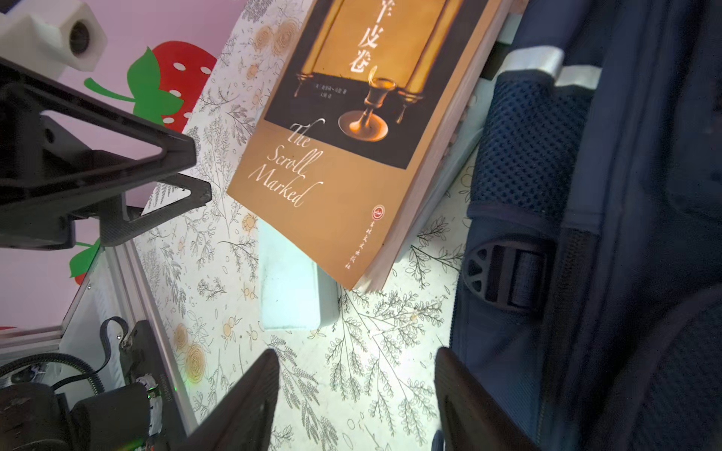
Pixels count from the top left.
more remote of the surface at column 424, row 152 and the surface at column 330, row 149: The surface at column 330, row 149
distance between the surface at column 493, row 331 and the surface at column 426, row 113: 4.3 inches
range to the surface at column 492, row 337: 4.8 inches
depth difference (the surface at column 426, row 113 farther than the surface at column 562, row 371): 1.4 inches
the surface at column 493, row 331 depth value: 4.8 inches
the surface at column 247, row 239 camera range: 10.5 inches
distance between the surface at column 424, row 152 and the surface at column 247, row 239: 8.3 inches
